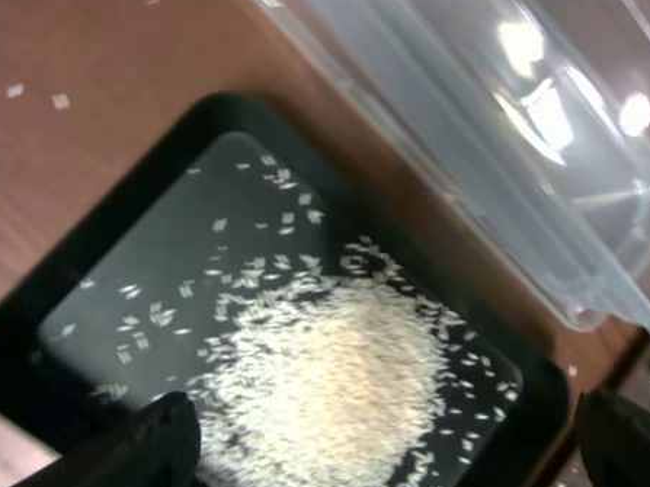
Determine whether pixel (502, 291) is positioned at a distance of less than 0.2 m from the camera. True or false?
false
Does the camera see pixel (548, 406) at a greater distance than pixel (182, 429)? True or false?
true
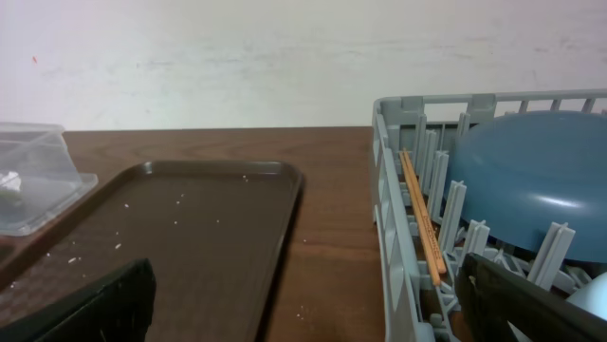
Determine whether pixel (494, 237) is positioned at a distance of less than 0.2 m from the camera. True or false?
false
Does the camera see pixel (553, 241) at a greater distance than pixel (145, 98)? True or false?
false
